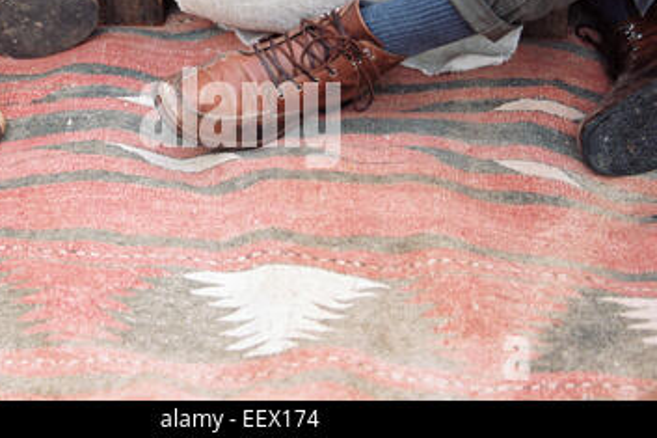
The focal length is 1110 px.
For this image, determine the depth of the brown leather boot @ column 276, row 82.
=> 136 centimetres
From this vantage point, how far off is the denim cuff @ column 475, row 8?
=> 128 centimetres
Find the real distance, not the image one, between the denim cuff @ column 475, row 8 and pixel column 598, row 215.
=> 28 centimetres
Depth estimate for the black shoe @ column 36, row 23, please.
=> 149 centimetres
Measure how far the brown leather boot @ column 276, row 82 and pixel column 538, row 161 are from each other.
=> 33 centimetres
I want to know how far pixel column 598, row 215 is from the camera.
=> 128 centimetres
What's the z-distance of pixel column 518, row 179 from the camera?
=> 132 centimetres
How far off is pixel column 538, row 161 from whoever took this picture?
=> 134 centimetres
